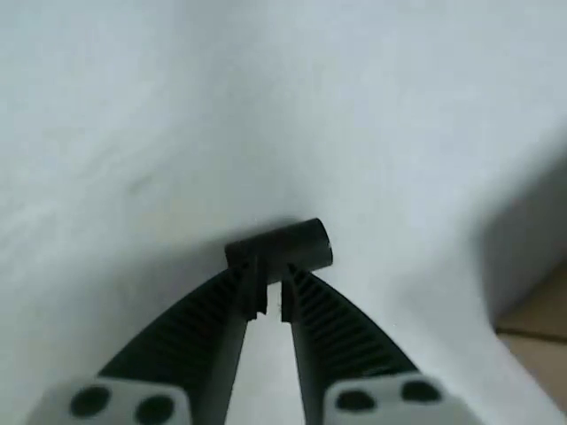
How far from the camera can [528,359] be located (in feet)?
0.466

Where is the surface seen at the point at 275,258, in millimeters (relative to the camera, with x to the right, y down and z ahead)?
(-6, 15, 135)

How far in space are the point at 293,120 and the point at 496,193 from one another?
0.086 meters

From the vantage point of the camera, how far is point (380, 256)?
152 millimetres

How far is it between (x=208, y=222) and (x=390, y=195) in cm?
7.1

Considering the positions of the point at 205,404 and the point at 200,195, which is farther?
the point at 200,195

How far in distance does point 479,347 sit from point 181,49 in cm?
16.4

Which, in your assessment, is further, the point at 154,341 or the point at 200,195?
the point at 200,195

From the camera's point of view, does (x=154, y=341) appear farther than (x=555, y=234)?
No

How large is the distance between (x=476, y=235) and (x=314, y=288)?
3.01 inches

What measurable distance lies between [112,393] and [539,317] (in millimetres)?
130

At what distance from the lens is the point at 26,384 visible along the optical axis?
13.8 cm

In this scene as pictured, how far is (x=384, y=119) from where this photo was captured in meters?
0.163

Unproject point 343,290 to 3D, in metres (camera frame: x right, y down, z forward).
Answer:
(0.019, 0.029, 0.149)

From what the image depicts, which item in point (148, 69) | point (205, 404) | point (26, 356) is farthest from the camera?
point (148, 69)

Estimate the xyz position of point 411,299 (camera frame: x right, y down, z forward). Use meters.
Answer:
(0.045, 0.033, 0.150)

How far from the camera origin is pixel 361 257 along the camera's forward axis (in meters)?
0.152

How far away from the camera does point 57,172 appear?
151mm

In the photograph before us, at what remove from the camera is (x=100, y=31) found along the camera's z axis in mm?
162

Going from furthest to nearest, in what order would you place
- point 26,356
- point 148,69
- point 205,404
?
point 148,69
point 26,356
point 205,404

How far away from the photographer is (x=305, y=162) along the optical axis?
0.516ft

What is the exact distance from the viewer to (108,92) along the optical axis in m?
0.157

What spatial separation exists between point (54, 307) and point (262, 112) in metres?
0.105
